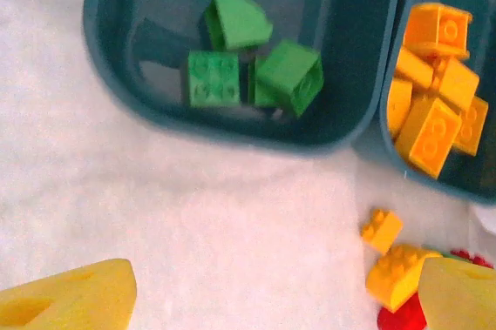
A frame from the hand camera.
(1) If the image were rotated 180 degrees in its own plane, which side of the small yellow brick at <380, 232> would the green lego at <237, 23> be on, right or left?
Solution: right
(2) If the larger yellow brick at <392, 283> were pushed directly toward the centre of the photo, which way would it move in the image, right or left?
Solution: left
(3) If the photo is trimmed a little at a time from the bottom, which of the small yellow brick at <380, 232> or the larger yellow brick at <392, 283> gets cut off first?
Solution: the larger yellow brick
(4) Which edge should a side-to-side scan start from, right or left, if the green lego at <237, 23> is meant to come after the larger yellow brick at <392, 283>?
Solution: right
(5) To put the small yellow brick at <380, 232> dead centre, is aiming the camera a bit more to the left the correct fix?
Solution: no
